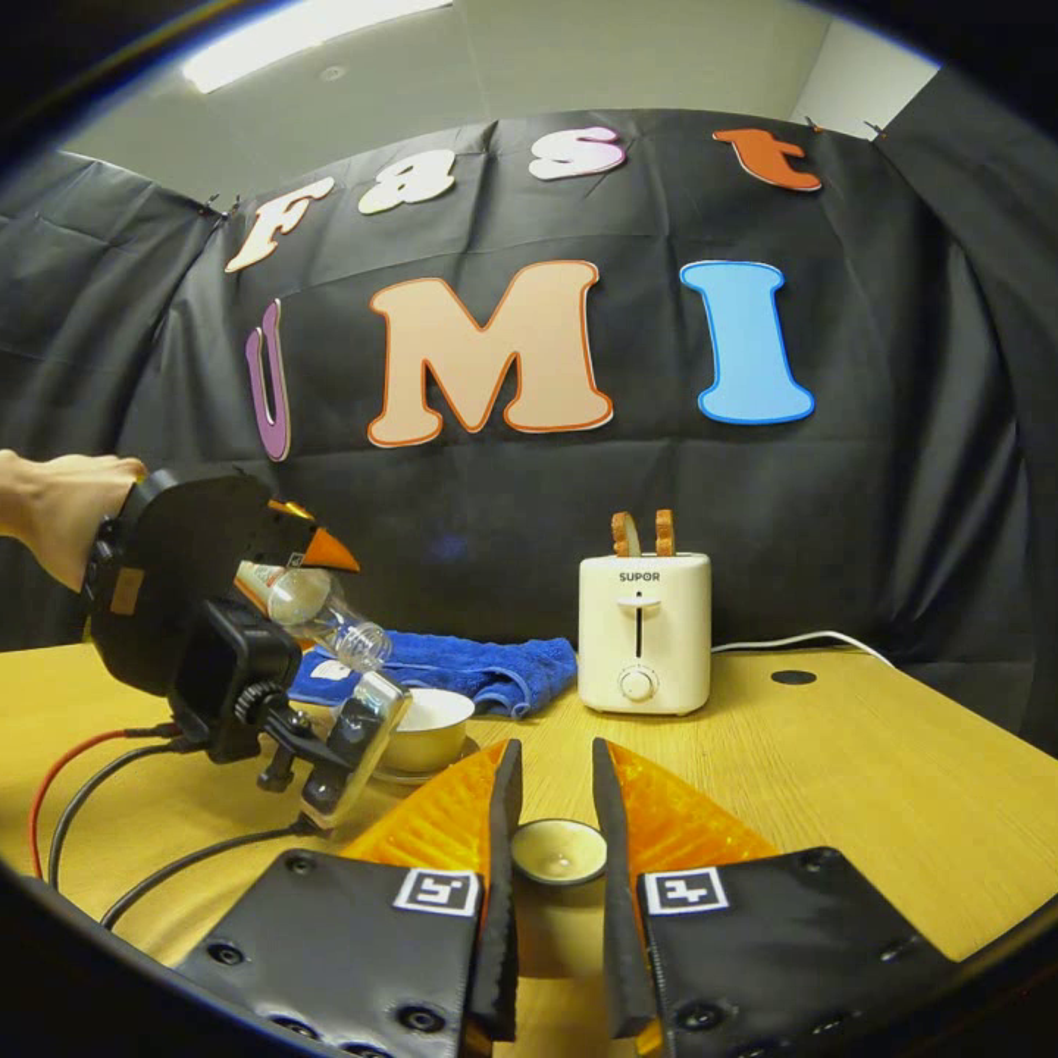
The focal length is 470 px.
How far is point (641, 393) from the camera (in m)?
0.603
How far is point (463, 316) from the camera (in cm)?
62.7
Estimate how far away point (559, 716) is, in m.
0.425
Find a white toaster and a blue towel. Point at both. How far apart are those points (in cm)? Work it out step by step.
White toaster: at (642, 592), depth ≈ 40.1 cm
Blue towel: at (512, 678), depth ≈ 43.2 cm
Difference across the image ≈ 15.5 cm
Depth difference = 43.2 - 40.1 = 3.1 cm
Distance = √(difference across the image² + depth difference²) = √(15.5² + 3.1²) = 15.8 cm
